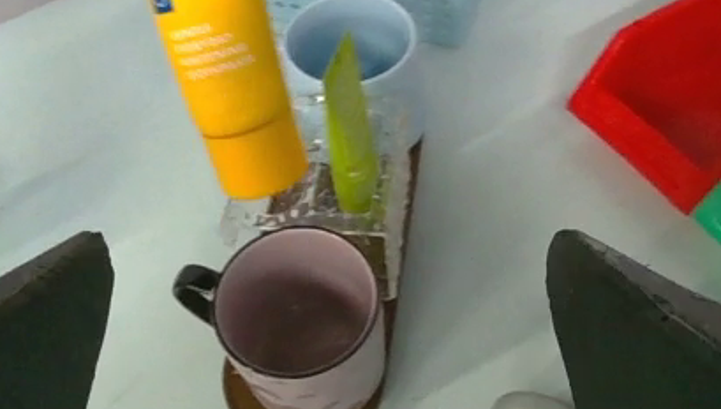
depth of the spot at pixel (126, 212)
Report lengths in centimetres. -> 57.7
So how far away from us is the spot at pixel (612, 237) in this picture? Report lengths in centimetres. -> 52.9
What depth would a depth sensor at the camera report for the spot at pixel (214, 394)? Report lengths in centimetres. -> 49.1
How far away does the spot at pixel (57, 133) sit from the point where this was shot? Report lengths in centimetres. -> 63.0
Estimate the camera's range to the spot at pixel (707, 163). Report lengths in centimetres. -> 54.7
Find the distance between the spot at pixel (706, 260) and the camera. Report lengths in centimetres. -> 51.3
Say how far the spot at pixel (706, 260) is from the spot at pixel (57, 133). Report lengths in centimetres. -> 50.9
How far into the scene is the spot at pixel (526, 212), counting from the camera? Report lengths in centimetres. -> 54.6
